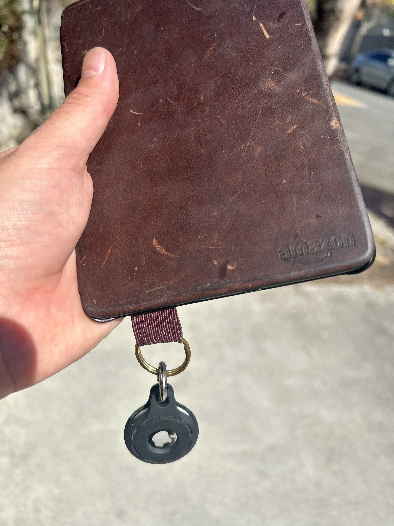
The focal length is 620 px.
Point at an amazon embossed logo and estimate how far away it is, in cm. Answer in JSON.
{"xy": [315, 248], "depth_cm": 25.6}
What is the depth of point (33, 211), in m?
0.298
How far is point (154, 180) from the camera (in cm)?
27.9
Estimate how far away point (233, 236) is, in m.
0.266
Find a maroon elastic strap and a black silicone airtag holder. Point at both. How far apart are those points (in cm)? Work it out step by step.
Maroon elastic strap: at (157, 327), depth ~ 29.0 cm
Black silicone airtag holder: at (157, 424), depth ~ 27.1 cm
Gap across the image ~ 4.0 cm
Depth gap = 29.0 - 27.1 = 1.9 cm
Straight-line distance = sqrt(gap across the image**2 + depth gap**2) = sqrt(4.0**2 + 1.9**2) = 4.4 cm
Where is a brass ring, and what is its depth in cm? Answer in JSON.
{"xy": [171, 370], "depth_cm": 28.2}
